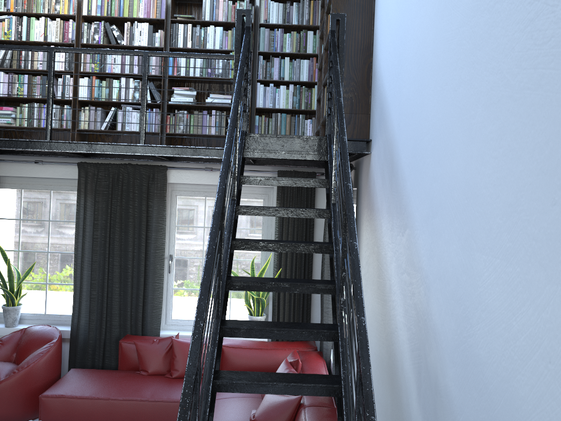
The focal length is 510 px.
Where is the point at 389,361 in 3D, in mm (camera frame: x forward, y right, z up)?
(2585, 549, -760)

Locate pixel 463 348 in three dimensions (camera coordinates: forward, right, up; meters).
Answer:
(1.58, 0.56, -0.42)

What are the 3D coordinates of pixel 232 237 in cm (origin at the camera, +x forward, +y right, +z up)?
(282, -27, -15)

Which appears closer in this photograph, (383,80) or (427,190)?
(427,190)

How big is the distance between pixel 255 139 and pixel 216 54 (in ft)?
5.00

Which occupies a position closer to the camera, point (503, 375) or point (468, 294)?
point (503, 375)

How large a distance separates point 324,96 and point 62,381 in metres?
3.45

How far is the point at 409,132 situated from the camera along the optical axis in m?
2.32

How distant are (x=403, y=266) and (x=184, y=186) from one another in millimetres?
3596

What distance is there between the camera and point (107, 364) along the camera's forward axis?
539 cm

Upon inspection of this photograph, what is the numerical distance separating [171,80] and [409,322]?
3.91m

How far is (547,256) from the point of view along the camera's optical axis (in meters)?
1.10

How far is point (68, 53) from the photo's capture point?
16.7ft

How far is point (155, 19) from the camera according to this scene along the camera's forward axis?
5057mm

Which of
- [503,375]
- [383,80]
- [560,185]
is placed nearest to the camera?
[560,185]

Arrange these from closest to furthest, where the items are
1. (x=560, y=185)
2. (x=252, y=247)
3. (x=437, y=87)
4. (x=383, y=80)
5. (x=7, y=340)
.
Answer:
(x=560, y=185), (x=437, y=87), (x=252, y=247), (x=383, y=80), (x=7, y=340)

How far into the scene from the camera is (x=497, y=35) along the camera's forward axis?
4.54ft

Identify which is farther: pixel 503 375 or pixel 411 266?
pixel 411 266

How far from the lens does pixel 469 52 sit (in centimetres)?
159

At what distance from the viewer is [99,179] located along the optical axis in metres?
5.29

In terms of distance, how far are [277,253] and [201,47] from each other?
2250 millimetres

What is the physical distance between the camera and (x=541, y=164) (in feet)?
3.71

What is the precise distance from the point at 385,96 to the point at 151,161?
3.19 metres
